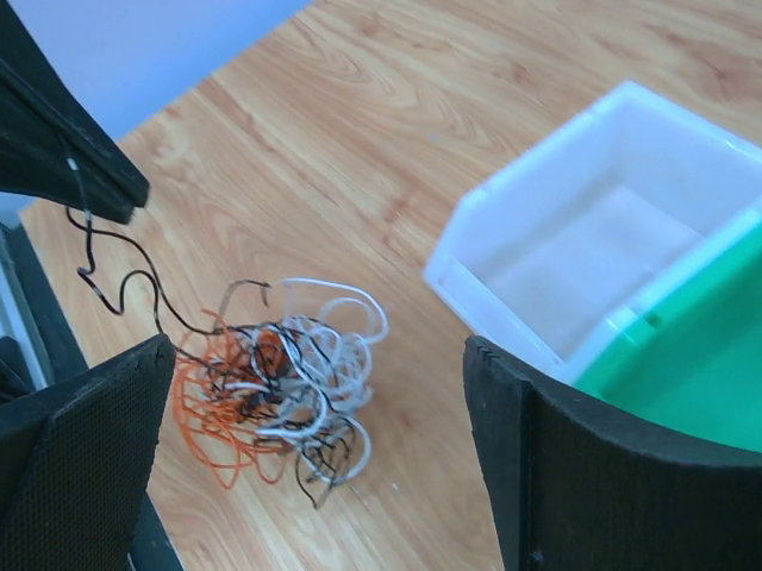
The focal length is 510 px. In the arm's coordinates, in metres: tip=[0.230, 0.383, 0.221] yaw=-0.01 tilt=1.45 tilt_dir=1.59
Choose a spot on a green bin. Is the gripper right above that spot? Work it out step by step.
Green bin: pixel (724, 368)
Going straight down, the gripper lands at: (412, 491)
Offset right in the image ~ 0.192 m
Offset up in the image ~ 0.058 m
Image right, in the arm's axes = (cos(yaw), sin(yaw)) = (cos(-0.01), sin(-0.01)) = (1.000, -0.010)
Image up, in the arm's axes = (-sin(yaw), cos(yaw)) = (0.010, 1.000)
Move = offset right * image right + offset up * image up = 0.192 * (1.000, -0.010) + 0.058 * (0.010, 1.000) = (0.193, 0.056) m
Target = tip + move = (0.230, 0.383) + (0.193, 0.056) = (0.423, 0.439) m
Distance to move = sqrt(0.193**2 + 0.056**2) = 0.201 m
Lined up (within 0.02 m)? 0.201 >= 0.02, so no
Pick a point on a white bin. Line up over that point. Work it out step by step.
White bin: pixel (609, 213)
Going straight down, the gripper lands at: (412, 491)
Offset right in the image ~ 0.160 m
Offset up in the image ~ 0.183 m
Image right, in the arm's axes = (cos(yaw), sin(yaw)) = (cos(-0.01), sin(-0.01)) = (1.000, -0.010)
Image up, in the arm's axes = (-sin(yaw), cos(yaw)) = (0.010, 1.000)
Move = offset right * image right + offset up * image up = 0.160 * (1.000, -0.010) + 0.183 * (0.010, 1.000) = (0.162, 0.181) m
Target = tip + move = (0.230, 0.383) + (0.162, 0.181) = (0.392, 0.564) m
Distance to move = sqrt(0.162**2 + 0.181**2) = 0.243 m
Lined up before moving (within 0.02 m)? 0.243 >= 0.02, so no
